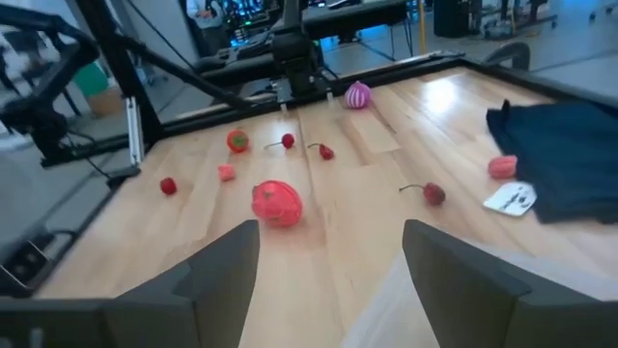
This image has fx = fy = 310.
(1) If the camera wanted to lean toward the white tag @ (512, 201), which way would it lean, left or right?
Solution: right
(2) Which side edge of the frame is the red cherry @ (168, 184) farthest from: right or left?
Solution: right
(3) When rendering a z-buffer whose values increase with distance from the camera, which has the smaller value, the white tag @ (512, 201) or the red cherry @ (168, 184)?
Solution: the white tag
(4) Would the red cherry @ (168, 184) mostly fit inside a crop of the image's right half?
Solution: no
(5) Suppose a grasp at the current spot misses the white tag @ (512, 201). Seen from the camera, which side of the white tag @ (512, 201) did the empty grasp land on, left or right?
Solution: left
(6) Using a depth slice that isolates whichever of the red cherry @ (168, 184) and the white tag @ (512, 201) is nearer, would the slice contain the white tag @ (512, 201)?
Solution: yes
